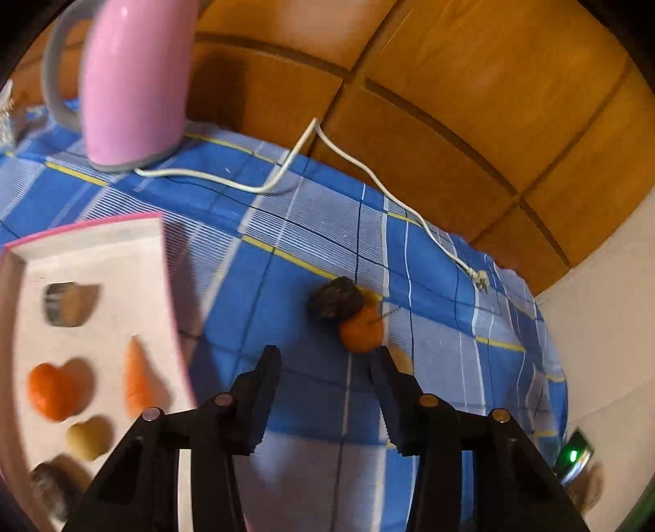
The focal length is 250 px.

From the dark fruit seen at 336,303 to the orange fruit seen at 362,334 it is 3.4 centimeters.
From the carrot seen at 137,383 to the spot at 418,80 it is 46.3 centimeters.
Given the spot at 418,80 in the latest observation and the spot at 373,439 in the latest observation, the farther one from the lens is the spot at 418,80 in the latest observation.
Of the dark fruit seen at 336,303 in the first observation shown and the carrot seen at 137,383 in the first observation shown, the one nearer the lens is the carrot.
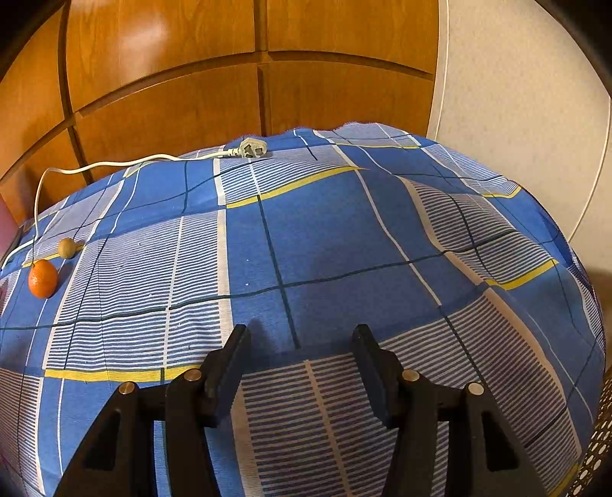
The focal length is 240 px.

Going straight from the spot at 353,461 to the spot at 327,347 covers 6.2 centimeters.
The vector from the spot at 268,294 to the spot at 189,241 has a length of 9.1 centimeters.
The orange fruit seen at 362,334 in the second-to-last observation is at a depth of 20.7 centimeters.
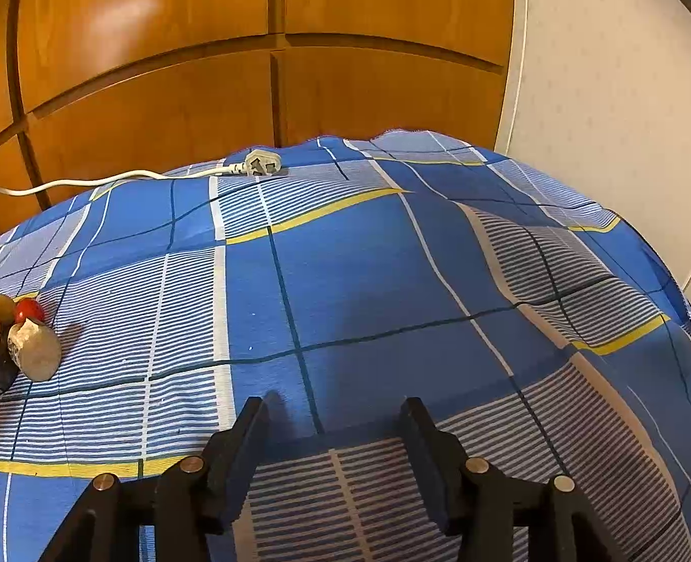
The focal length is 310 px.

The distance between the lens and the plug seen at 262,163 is 29.0 centimeters.
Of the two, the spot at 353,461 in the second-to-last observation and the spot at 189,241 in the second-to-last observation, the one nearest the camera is the spot at 353,461 in the second-to-last observation.
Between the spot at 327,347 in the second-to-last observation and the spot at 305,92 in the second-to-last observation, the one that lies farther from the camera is the spot at 305,92 in the second-to-last observation.
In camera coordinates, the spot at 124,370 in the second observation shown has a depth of 10.1 centimeters.
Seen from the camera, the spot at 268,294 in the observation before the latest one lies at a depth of 14.3 centimeters.
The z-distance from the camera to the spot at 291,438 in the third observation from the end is 16.0 centimeters.
